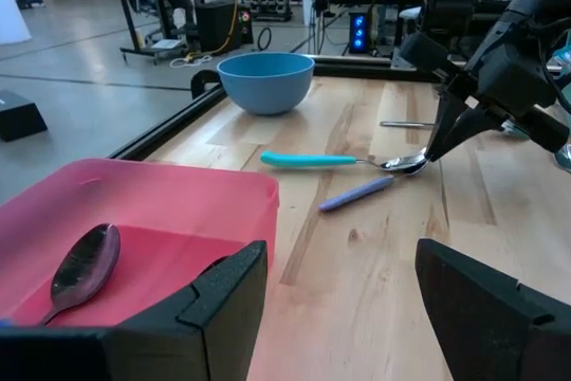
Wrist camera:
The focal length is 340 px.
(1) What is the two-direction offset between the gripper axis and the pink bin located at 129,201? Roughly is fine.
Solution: It's 17 cm left and 6 cm down in the gripper's frame.
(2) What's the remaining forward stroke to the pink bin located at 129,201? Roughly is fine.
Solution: Roughly 19 cm.
